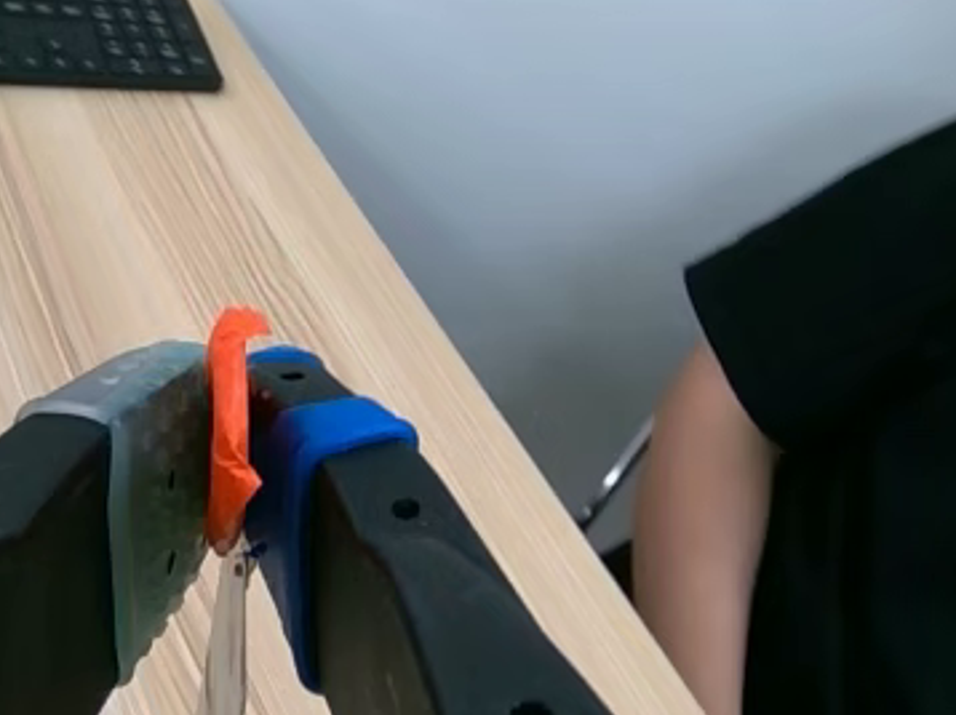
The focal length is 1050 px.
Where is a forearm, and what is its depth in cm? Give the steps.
Location: (703, 494)
Opposite edges: (635, 539), (760, 554)
Size in the image = √((760 - 635)² + (554 - 539)²) = 126 px
Real size ≈ 7.7 cm
Depth = focal length × real size / size in the image = 1050 × 7.7 / 126 = 64.2 cm
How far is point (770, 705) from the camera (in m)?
0.627
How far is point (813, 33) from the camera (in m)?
0.734
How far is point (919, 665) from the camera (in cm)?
56.9
